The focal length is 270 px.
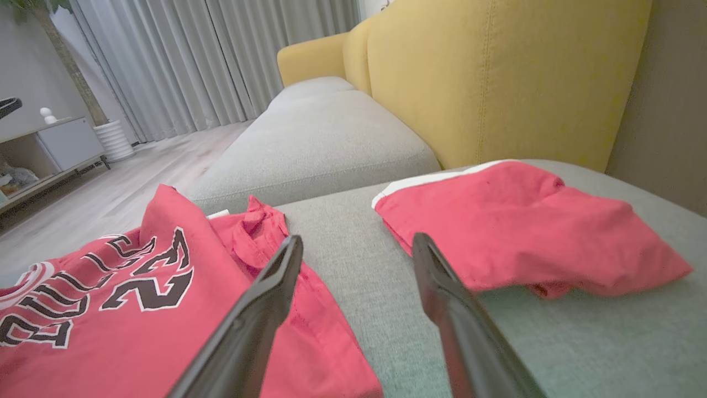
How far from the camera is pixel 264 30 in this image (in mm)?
2909

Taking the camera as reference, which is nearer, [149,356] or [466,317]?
[466,317]

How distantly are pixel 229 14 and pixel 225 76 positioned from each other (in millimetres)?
607

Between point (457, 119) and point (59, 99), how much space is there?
3.52 meters

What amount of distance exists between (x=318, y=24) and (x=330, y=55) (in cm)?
91.7

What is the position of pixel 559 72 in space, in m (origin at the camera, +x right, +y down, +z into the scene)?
(0.324, -0.233, 0.415)

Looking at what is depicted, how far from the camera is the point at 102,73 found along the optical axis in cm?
289.0

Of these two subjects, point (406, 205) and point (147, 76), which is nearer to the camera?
point (406, 205)

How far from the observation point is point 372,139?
60.1 cm

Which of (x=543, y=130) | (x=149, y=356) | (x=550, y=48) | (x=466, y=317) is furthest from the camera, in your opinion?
(x=543, y=130)

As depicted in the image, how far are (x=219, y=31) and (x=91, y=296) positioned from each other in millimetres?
3573

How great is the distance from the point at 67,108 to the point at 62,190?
88.5 centimetres

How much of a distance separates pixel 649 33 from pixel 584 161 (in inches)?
8.77

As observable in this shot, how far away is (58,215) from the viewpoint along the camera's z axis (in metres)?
1.62

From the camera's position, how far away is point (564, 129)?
18.31 inches

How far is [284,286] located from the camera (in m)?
0.08

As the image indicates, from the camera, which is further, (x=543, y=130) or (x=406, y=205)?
(x=543, y=130)

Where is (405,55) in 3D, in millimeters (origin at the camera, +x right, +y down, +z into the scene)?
(139, -447, 727)

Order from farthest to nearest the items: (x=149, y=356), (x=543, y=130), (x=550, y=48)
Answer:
(x=543, y=130)
(x=550, y=48)
(x=149, y=356)

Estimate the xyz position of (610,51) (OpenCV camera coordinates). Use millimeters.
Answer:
(402, -267, 405)

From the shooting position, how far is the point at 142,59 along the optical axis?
113.67 inches

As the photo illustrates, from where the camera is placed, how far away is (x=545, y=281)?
0.15 m

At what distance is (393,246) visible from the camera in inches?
9.31
